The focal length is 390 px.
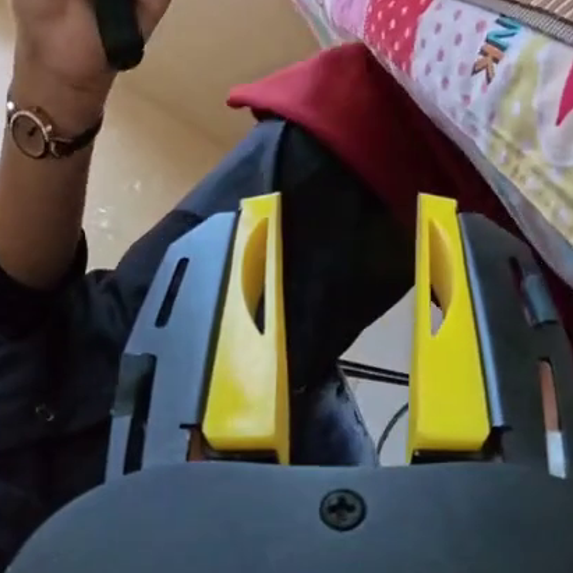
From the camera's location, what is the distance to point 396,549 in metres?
0.05

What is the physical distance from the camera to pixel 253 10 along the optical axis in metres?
1.56

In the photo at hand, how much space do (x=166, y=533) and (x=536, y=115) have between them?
28.7cm

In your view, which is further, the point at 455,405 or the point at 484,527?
the point at 455,405

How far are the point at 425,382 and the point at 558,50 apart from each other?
0.26 meters

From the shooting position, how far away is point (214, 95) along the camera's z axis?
1879 mm

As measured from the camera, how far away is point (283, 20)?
62.41 inches

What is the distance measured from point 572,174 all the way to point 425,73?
0.690 ft

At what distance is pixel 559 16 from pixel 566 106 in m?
0.07

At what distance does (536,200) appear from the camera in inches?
9.25

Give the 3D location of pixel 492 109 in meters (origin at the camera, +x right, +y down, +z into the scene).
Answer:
(0.159, -0.134, 0.254)

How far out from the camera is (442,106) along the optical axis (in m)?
0.32

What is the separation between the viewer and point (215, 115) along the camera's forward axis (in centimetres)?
195.6

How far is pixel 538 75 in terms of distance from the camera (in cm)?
20.4

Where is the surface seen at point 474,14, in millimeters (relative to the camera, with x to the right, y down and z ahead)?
(161, -232, 258)

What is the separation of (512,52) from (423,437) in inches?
11.49

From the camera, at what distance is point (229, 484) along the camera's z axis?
0.183 ft

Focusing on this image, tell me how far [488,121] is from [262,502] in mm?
308

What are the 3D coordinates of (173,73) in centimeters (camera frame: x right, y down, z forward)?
(-62.0, -106.9, 180.1)
